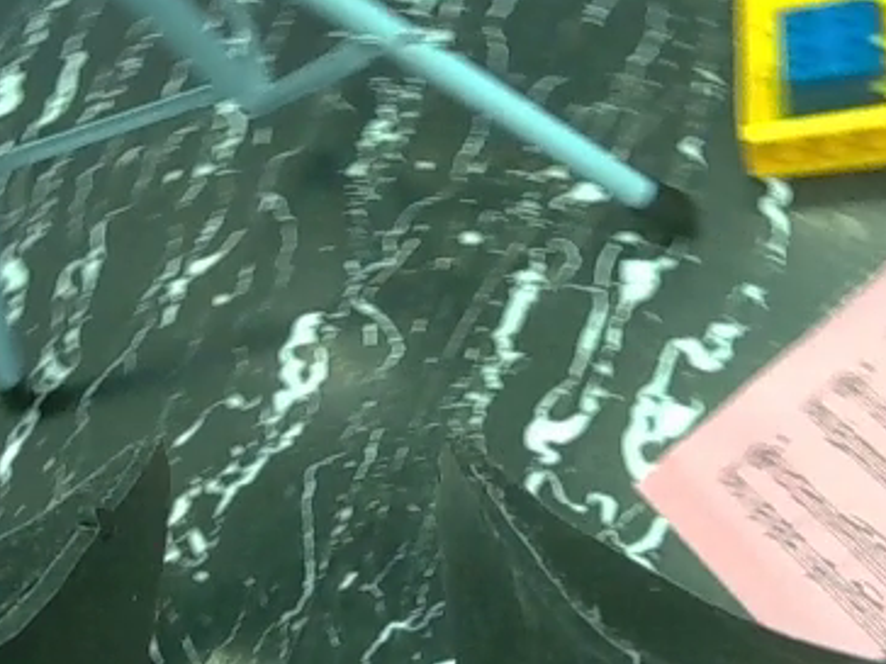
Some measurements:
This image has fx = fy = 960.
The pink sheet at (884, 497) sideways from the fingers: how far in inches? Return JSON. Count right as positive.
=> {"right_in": 8.1}
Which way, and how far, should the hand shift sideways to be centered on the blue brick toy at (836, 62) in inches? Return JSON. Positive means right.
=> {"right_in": 7.8}
